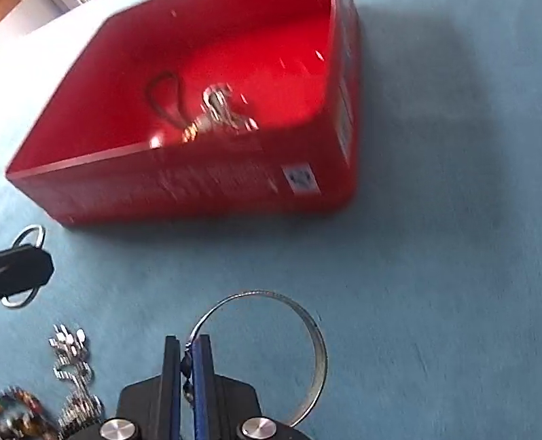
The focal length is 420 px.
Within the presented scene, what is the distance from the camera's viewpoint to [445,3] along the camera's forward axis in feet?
0.99

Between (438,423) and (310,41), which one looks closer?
(438,423)

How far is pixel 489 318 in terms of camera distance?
0.561 ft

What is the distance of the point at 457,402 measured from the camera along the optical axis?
15.6 cm

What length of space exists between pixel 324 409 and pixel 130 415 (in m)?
0.12

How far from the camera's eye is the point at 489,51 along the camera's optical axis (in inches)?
10.07

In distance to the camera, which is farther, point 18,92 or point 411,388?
point 18,92

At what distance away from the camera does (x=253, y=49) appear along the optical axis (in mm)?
359

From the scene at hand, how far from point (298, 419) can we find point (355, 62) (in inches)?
8.81

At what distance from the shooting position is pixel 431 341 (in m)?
0.18

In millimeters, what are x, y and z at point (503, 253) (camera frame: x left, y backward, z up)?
(-117, -184, -15)

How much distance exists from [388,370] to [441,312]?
3.6cm

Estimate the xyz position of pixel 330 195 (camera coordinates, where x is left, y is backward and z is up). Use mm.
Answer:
(-32, -222, 13)

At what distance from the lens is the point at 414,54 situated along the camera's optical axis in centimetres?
28.1

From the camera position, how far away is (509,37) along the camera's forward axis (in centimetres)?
25.6

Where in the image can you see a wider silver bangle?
(310, 341)

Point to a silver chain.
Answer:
(72, 364)

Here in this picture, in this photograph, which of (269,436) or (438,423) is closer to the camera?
(269,436)

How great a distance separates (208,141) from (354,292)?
4.04 inches
